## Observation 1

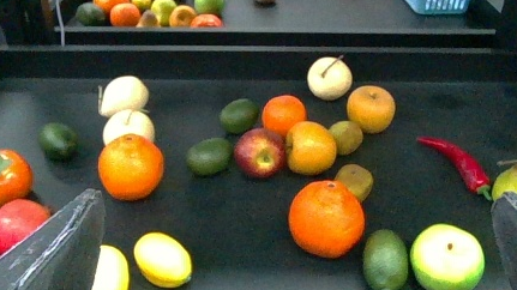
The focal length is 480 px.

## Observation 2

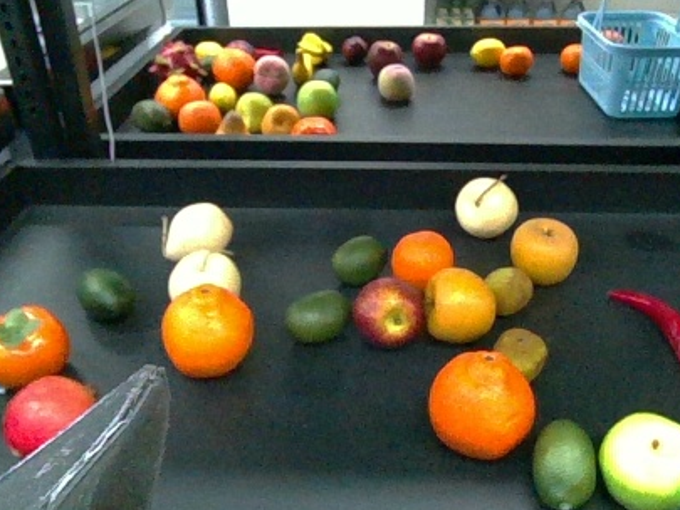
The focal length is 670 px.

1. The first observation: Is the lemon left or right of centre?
Left
